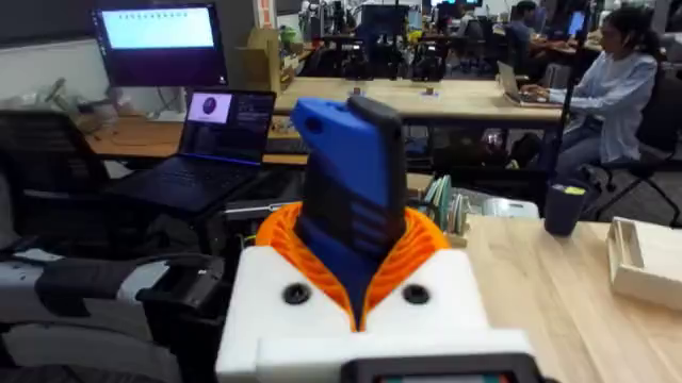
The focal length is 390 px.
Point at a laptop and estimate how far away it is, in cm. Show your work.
Location: (214, 164)
Edges: (161, 206), (262, 91)
Size in pixels = √((262 − 161)² + (206 − 91)²) = 153 px
Actual size ≈ 39.8 cm
Depth = focal length × actual size ÷ size in pixels = 390 × 39.8 ÷ 153 = 101.5 cm
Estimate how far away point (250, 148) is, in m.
1.041
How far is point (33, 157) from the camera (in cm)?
140.8
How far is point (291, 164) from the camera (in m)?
1.370
